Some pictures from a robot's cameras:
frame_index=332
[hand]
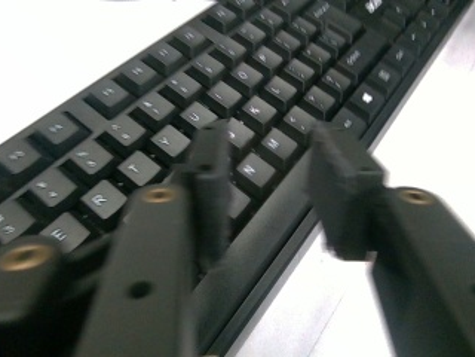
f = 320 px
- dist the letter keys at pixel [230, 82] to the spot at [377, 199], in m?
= 0.111
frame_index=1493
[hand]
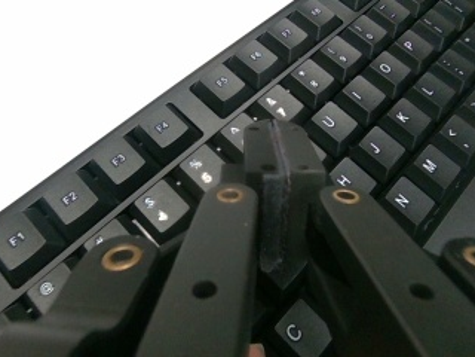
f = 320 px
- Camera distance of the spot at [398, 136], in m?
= 0.121
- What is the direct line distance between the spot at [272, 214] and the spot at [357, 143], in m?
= 0.056
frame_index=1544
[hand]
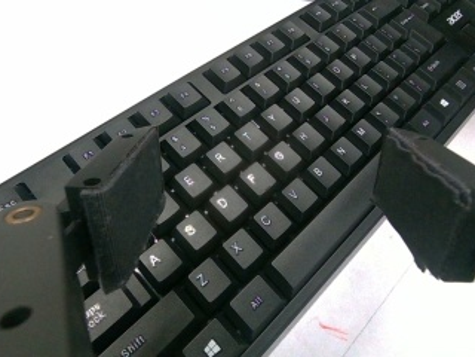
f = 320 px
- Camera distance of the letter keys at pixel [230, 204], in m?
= 0.147
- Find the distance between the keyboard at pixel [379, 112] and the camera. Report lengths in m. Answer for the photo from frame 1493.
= 0.125
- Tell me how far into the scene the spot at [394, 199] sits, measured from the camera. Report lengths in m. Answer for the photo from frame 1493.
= 0.108
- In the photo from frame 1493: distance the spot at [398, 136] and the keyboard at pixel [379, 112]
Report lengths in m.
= 0.012
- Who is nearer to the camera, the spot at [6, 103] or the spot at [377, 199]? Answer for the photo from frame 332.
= spot at [377, 199]
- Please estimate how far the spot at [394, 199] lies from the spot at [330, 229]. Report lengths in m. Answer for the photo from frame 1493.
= 0.050
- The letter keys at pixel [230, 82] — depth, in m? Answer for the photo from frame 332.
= 0.170
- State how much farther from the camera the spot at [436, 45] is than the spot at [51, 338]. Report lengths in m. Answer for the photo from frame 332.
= 0.151
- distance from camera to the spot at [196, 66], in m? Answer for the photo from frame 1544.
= 0.208
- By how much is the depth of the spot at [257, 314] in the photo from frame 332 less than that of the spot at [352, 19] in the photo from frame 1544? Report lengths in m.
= 0.080
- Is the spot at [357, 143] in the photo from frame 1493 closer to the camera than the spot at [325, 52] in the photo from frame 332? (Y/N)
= Y
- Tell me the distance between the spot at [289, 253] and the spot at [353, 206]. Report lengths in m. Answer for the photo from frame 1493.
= 0.025
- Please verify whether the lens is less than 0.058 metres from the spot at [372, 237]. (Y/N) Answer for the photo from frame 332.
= N
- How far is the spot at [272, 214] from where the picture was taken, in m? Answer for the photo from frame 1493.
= 0.084
